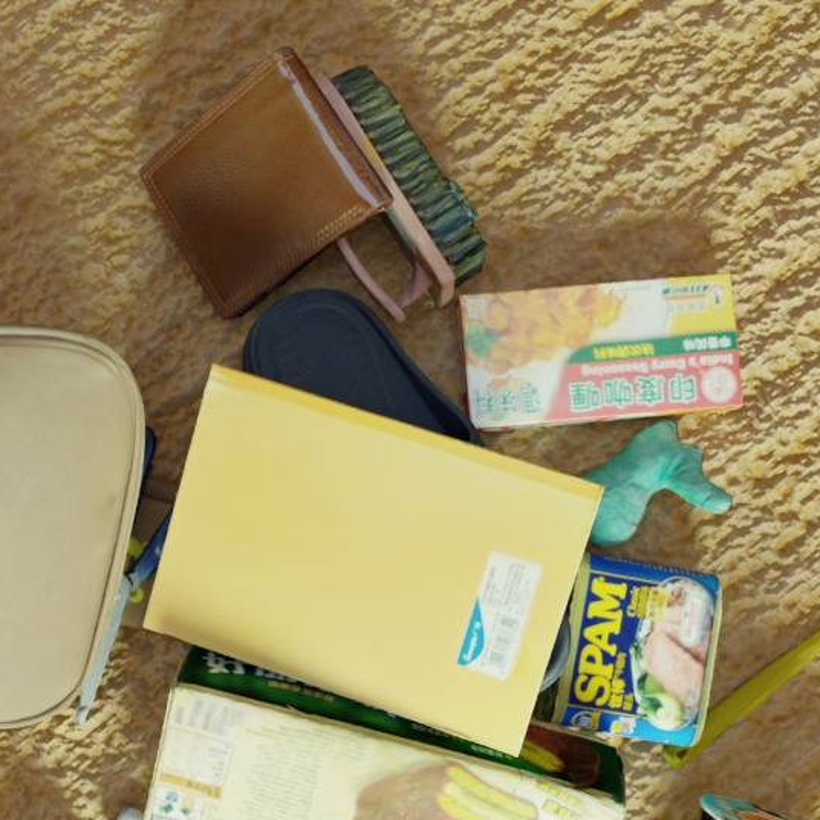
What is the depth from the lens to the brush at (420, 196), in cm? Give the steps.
Opposite edges: (336, 73), (472, 277)
Physical size across the line of sight ≈ 13.7 cm
Size in pixels = √((472 - 336)² + (277 - 73)²) = 245 px
Focal length ≈ 1400 px
Distance from the camera = focal length · physical size / size in pixels = 1400 · 13.7 / 245 = 78.3 cm
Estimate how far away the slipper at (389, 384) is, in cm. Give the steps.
Opposite edges: (259, 312), (567, 646)
Physical size across the line of sight ≈ 24.1 cm
Size in pixels = √((567 - 259)² + (646 - 312)²) = 454 px
Distance from the camera = focal length · physical size / size in pixels = 1400 · 24.1 / 454 = 74.3 cm
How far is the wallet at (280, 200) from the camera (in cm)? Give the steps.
Opposite edges: (175, 245), (340, 121)
Physical size across the line of sight ≈ 11.4 cm
Size in pixels = √((340 - 175)² + (245 - 121)²) = 206 px
Distance from the camera = focal length · physical size / size in pixels = 1400 · 11.4 / 206 = 77.5 cm
